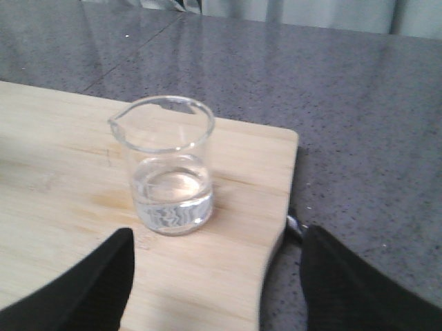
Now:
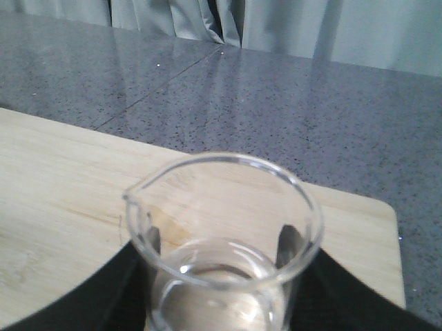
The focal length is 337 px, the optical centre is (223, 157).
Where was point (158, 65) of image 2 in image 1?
[127, 35]
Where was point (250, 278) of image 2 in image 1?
[191, 173]
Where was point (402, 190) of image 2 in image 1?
[314, 124]
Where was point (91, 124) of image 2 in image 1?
[76, 90]
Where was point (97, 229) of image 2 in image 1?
[92, 158]
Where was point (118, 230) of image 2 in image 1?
[107, 158]
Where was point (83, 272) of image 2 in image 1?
[87, 181]
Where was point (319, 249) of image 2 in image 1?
on the gripper
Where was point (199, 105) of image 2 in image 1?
[164, 70]
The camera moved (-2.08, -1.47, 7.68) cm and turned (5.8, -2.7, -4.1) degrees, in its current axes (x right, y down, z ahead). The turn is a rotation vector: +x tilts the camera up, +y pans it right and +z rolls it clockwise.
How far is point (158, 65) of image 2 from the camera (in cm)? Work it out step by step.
Match in image 1: (127, 35)
Lens distortion: small
Without the rotation = (127, 35) rotated by (-5.8, 2.7, 4.1) degrees = (154, 68)
Shift in x = 154 - 158 = -4 px, too small to triangulate
Depth ≈ 42.1 cm
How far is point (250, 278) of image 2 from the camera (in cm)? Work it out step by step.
Match in image 1: (191, 173)
Lens distortion: small
Without the rotation = (191, 173) rotated by (-5.8, 2.7, 4.1) degrees = (204, 206)
Shift in y = 206 - 278 = -72 px
Pixels from centre = 206 - 157 = 49 px
Depth = (focal length · move down - pixels from centre · move ahead) / shift = (337 · (-1.47) - 49 · 7.68) / (-72) = (-495.39 - 376.32) / (-72) = -871.71 / (-72) = 12.1 cm
